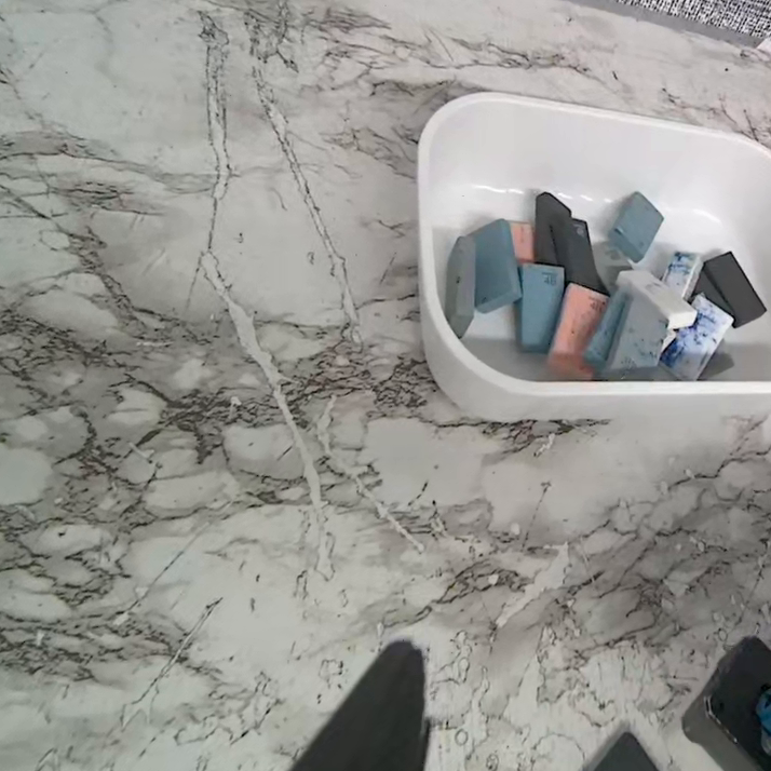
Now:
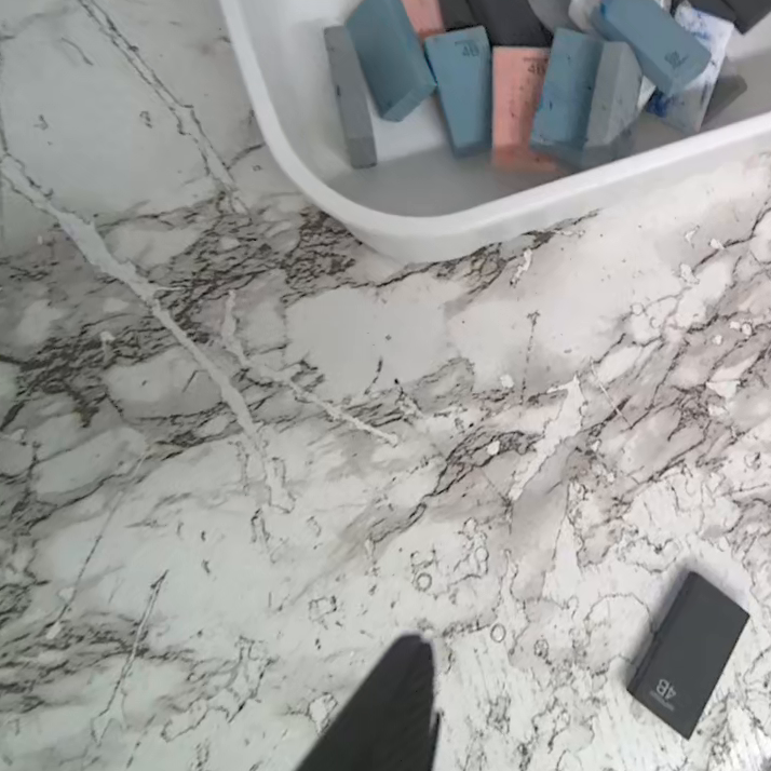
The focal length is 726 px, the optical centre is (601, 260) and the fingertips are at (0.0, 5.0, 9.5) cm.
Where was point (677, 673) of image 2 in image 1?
out of view
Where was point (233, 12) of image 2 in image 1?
[423, 207]
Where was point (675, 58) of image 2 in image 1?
[688, 328]
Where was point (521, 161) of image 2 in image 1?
[569, 366]
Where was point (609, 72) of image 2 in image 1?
[642, 323]
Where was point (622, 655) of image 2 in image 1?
out of view
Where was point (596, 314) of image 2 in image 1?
[592, 499]
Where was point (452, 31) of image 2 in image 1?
[541, 264]
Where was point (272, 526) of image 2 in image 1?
[312, 587]
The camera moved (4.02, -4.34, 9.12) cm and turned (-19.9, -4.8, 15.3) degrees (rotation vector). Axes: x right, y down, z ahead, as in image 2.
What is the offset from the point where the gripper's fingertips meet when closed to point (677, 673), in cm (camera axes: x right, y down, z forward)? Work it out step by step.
Same point in image 1: out of view, so can't triangulate
Depth by eye ~ 24.8 cm
Right of the camera ~ 2.5 cm
Down from the camera ~ 13.2 cm
Offset = (right, down, depth) - fingertips = (2.5, 13.2, 24.8) - (0.0, 5.0, 9.5) = (2.5, 8.2, 15.3) cm
Between the fingers? no
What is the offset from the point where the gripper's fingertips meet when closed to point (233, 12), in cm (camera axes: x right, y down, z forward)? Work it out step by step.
Same point in image 1: (423, 207)
Lens distortion: small
With the camera's turn undone = (423, 207) rotated by (19.9, 4.8, -15.3) degrees = (432, -11)
Parallax in x = 432 - 233 = 199 px
Pixels from centre = 432 - 601 = -169 px
Depth = (focal length * move right - pixels from centre * move ahead) / parallax = (726 * 4.02 - (-169) * 9.12) / 199 = (2918.52 - (-1541.28)) / 199 = 4459.8 / 199 = 22.4 cm
Right of the camera ~ -11.4 cm
Down from the camera ~ -7.2 cm
Offset = (right, down, depth) - fingertips = (-11.4, -7.2, 22.4) - (0.0, 5.0, 9.5) = (-11.4, -12.2, 12.9) cm
Between the fingers? no
